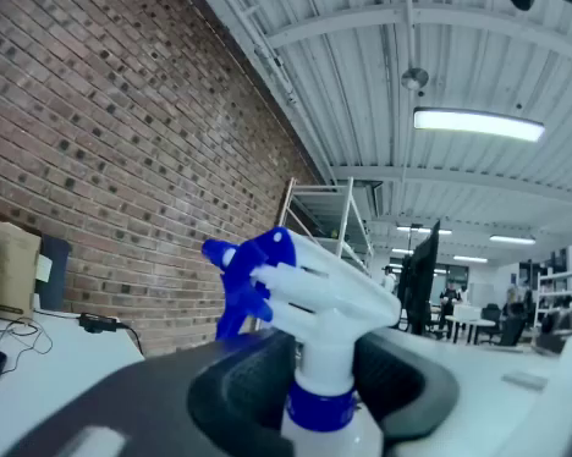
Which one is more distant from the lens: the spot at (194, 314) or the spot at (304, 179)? the spot at (304, 179)
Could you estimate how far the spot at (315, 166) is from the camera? approximately 2.28m
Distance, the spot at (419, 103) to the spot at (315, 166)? approximately 1.38m
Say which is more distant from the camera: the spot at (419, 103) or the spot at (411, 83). the spot at (419, 103)
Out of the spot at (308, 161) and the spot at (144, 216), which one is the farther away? the spot at (308, 161)
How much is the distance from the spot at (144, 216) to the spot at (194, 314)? approximately 0.63m
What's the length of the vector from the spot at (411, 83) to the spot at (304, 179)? approximately 1.40m
